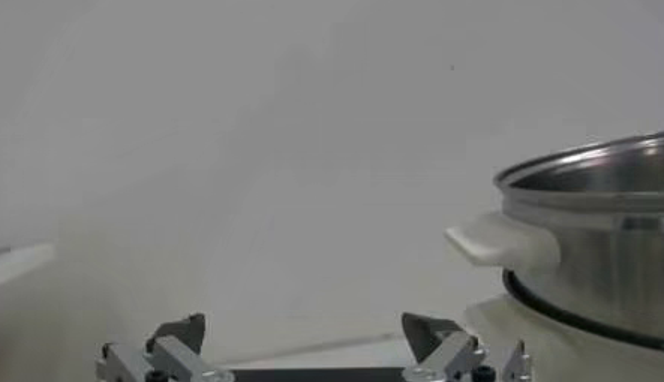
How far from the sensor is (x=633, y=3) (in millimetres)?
613

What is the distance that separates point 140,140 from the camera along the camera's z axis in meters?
0.613

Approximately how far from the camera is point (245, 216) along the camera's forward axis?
0.625 meters

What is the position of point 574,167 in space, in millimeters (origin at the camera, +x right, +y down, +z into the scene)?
(188, -18, 411)

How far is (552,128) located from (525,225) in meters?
0.378

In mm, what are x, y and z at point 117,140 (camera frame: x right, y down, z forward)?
(-277, -66, 613)

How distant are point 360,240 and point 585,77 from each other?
0.324 meters

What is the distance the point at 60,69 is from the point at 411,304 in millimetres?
540

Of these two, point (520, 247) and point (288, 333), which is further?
point (288, 333)

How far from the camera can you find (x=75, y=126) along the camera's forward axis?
2.001 ft

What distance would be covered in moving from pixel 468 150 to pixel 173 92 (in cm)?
37.1

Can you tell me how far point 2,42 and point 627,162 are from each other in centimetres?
70.3

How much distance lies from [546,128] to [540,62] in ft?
0.254

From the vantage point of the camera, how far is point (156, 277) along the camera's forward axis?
0.630 m

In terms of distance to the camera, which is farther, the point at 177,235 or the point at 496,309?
the point at 177,235

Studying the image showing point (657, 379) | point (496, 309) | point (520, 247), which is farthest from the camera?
point (496, 309)

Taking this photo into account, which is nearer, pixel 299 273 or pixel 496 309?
pixel 496 309

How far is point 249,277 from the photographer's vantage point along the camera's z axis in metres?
0.632

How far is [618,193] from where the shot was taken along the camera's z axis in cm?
23.4

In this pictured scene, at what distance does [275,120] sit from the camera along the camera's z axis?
616 millimetres

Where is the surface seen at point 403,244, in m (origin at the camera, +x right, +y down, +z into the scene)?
(0.088, 0.068, 0.632)

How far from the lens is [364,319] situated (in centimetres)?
63.9

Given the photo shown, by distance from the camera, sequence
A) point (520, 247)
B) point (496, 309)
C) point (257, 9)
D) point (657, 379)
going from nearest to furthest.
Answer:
point (657, 379) < point (520, 247) < point (496, 309) < point (257, 9)
